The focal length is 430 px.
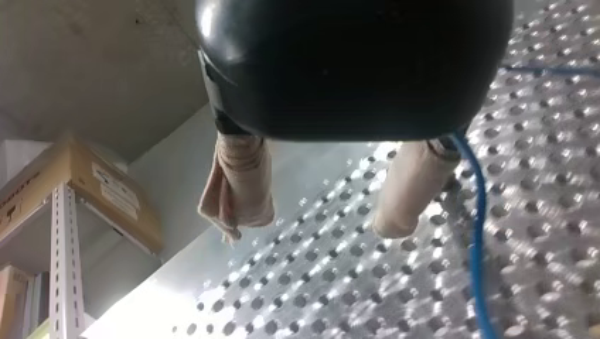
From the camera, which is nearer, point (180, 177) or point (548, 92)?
point (548, 92)

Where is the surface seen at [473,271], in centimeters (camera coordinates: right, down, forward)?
(7.3, 3.9, 18.8)

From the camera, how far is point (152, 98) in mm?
2226

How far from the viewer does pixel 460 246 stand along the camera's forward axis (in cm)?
19.9

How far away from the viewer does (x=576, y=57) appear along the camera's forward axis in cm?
24.4

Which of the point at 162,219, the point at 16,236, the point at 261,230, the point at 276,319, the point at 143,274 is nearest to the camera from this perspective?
the point at 276,319

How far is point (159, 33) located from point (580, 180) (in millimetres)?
2243

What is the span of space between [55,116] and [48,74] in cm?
19.8

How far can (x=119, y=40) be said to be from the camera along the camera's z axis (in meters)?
2.06

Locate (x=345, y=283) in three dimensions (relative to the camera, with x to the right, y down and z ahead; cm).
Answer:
(2.1, 5.1, 21.8)

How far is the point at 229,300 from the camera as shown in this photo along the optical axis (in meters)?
0.25

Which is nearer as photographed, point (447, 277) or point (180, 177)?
point (447, 277)

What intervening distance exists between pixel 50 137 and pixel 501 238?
7.524 ft

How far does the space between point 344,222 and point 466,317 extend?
0.293 ft

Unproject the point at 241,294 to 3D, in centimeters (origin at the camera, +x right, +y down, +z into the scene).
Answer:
(-3.7, 6.5, 25.0)

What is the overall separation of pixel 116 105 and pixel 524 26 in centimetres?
217.8

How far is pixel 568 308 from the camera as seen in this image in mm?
159

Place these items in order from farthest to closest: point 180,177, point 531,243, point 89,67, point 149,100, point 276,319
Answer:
1. point 149,100
2. point 89,67
3. point 180,177
4. point 276,319
5. point 531,243

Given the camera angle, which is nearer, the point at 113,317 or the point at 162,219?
the point at 113,317

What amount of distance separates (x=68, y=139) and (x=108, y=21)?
0.74m

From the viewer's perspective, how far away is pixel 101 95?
210.5 cm

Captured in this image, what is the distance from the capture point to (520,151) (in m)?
0.22

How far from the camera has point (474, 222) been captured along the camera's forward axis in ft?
0.67
